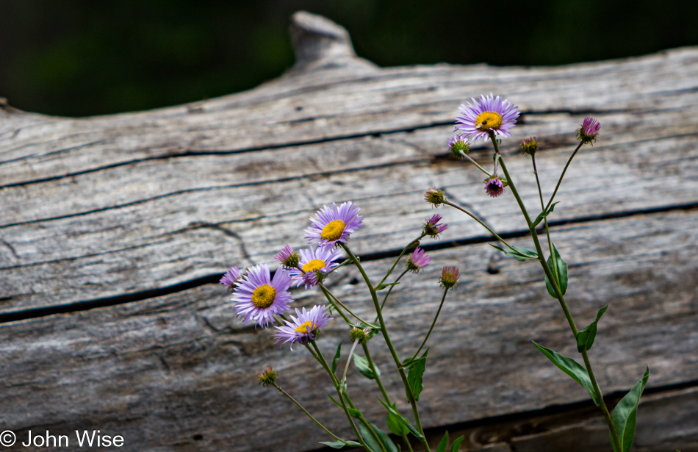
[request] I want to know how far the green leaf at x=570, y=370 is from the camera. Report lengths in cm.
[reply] Somewhere near 36.8 cm.
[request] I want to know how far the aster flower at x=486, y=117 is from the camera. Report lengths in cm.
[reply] Somewhere near 35.9 cm.
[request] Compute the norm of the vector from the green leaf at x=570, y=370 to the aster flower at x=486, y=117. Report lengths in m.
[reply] I'd say 0.156 m.
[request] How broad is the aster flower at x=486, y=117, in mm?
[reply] 36 mm wide.
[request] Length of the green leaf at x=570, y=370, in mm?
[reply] About 54 mm, I think.
